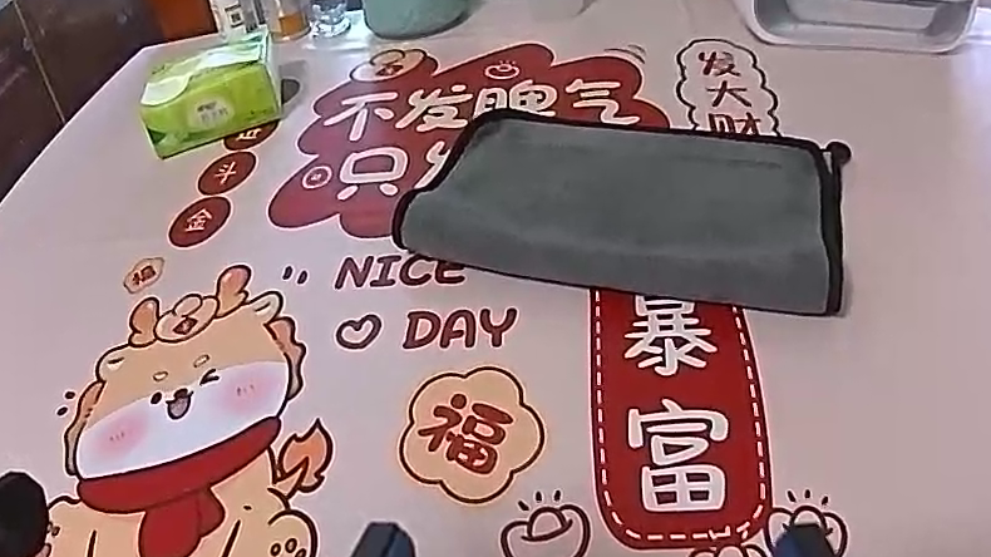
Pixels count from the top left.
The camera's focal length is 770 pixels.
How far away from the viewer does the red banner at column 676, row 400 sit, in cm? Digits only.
43.5
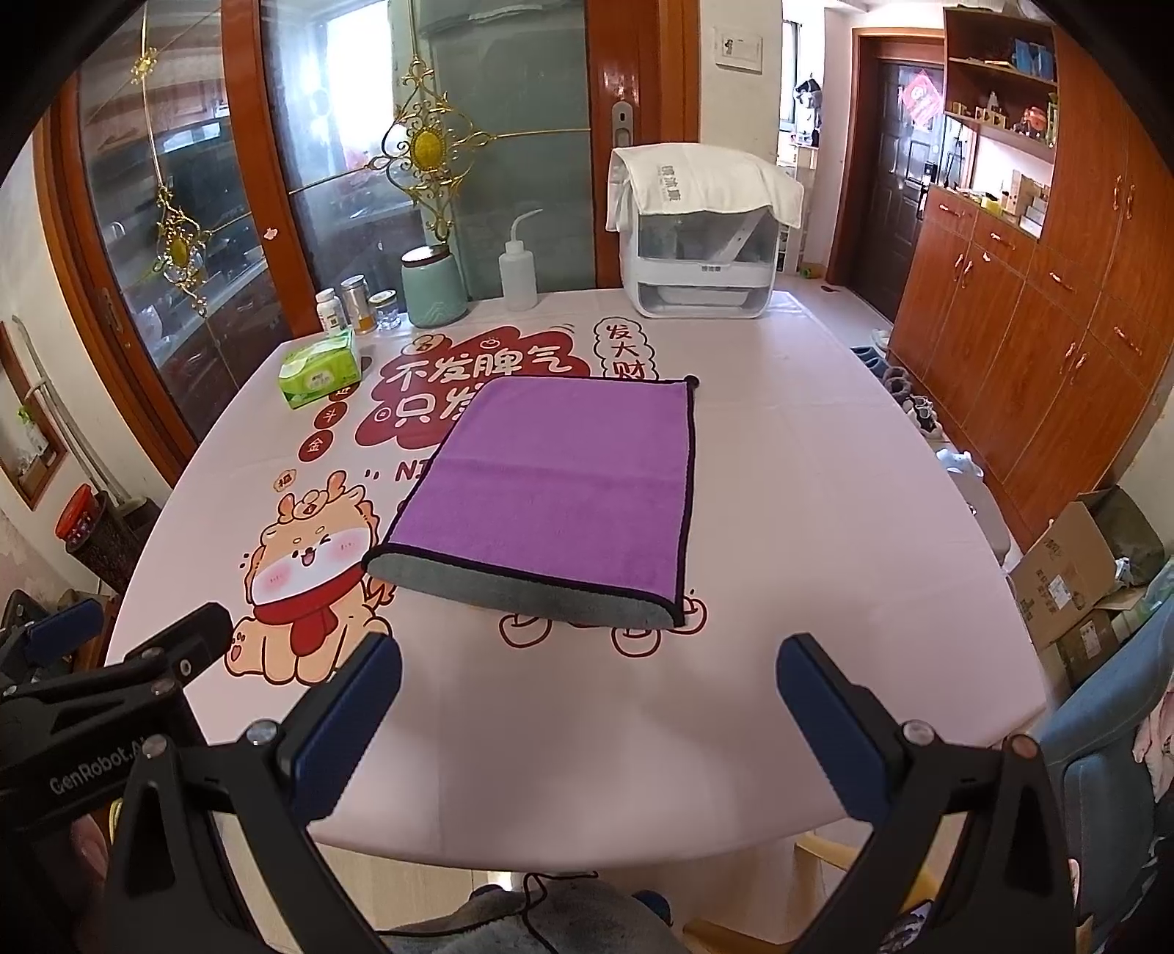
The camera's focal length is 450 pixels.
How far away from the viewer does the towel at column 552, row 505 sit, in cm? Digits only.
44.9
